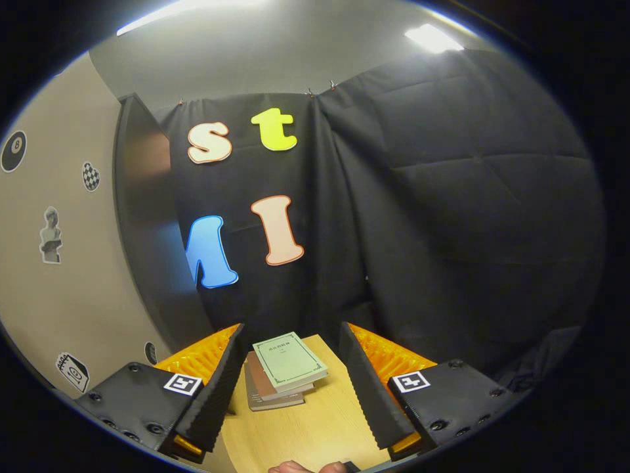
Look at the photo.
Operator: 40 centimeters: is the spot at (x=415, y=104) farther than that from the camera? Answer yes or no.
Robot: yes
Operator: camera to the spot at (x=384, y=209) distance pls
In cm, please.
Robot: 78.4 centimeters
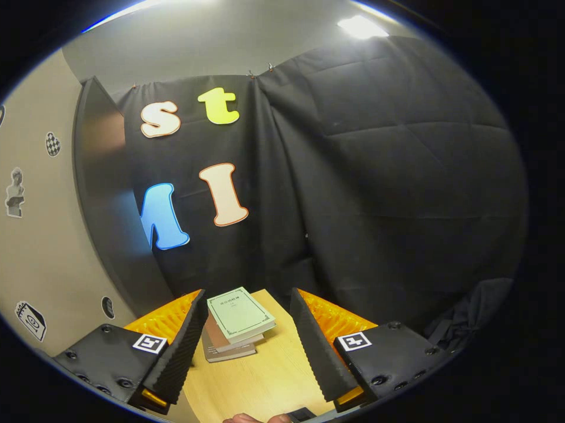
Operator: 190 centimeters: is the spot at (x=226, y=232) farther than that from the camera? Answer yes or no.
Robot: no
Operator: camera to the spot at (x=86, y=199) distance pls
In cm, please.
Robot: 17.3 centimeters
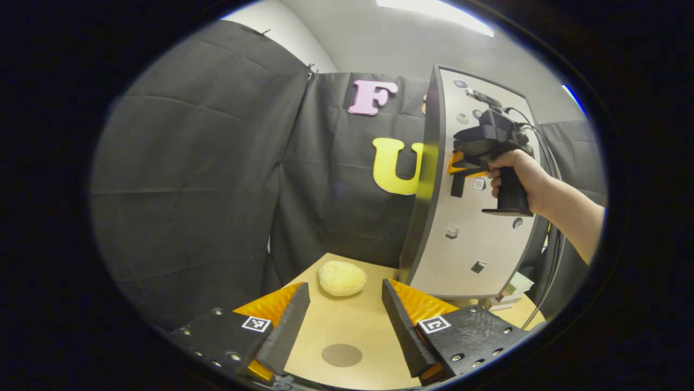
Operator: 90 centimeters: is the light wooden table at (x=347, y=326) farther than that from the camera? Answer yes or no.
Robot: no
Operator: camera to the potato at (x=341, y=278) distance pls
In cm, please.
Robot: 55.1 centimeters
